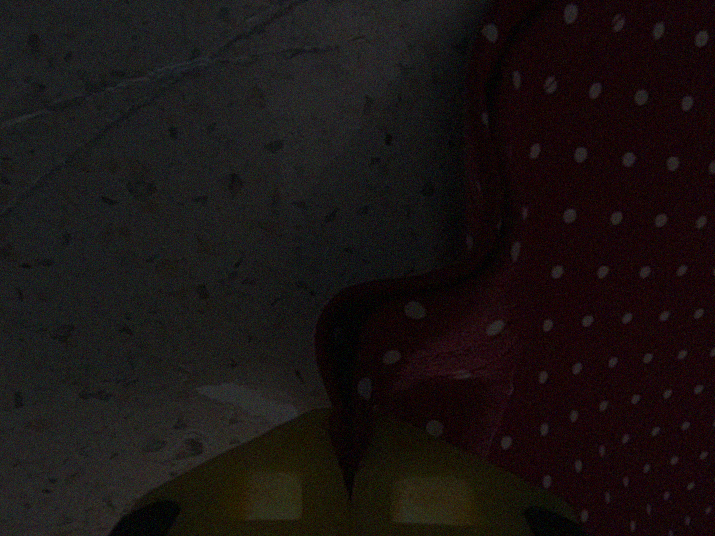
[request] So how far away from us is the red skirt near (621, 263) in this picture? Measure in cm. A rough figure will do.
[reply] Its depth is about 12 cm.
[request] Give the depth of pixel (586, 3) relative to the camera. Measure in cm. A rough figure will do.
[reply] I'd say 9 cm.
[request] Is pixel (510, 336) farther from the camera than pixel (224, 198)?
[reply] yes
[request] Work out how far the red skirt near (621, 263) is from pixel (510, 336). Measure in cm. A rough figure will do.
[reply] Estimated: 3 cm.
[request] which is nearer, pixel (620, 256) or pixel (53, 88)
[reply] It looks like pixel (53, 88) is nearer.
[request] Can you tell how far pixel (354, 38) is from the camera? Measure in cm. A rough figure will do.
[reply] The camera is 9 cm from pixel (354, 38).
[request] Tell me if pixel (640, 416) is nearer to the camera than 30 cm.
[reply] yes
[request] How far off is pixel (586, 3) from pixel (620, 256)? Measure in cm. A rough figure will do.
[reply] Estimated: 6 cm.
